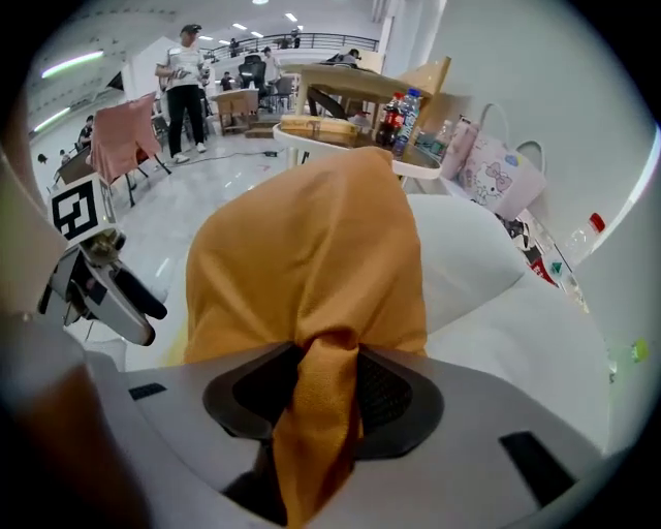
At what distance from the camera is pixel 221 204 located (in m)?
0.821

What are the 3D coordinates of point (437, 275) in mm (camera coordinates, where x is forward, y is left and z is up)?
(180, -141, -13)

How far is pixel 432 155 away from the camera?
22.01 inches

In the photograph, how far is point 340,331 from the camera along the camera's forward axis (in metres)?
0.090

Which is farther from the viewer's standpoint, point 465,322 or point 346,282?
point 465,322

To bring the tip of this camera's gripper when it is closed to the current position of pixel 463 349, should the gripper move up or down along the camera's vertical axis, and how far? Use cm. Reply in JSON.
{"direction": "down", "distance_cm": 4.2}

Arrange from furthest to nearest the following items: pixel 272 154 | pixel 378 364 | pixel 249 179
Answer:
1. pixel 272 154
2. pixel 249 179
3. pixel 378 364

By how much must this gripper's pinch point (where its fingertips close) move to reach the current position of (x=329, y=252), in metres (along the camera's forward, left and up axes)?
(-0.002, -0.008, 0.062)

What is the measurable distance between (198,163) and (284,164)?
948 mm

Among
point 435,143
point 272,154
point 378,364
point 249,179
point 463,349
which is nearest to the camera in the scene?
point 378,364

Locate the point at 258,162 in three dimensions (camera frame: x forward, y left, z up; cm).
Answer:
(120.0, 63.7, 93.5)

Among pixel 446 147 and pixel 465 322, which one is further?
pixel 446 147

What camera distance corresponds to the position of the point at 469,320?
0.152 metres

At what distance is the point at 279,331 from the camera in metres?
0.104

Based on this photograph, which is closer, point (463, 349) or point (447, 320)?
point (463, 349)

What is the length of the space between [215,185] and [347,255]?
4.347ft

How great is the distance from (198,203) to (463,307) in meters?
1.291

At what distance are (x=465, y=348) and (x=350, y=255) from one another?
0.173 metres

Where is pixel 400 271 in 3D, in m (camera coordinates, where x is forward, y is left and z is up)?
(0.105, -0.050, -0.004)

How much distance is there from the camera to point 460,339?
0.471ft

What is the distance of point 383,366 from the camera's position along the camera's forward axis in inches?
2.47

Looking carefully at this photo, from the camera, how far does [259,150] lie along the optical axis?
1.388m

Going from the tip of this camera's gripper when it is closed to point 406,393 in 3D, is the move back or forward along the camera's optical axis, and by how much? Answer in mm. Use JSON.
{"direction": "back", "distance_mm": 60}

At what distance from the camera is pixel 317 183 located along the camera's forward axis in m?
0.117

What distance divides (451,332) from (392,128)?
483mm

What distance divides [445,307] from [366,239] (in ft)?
0.538

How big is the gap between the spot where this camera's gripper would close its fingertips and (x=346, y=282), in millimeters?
46
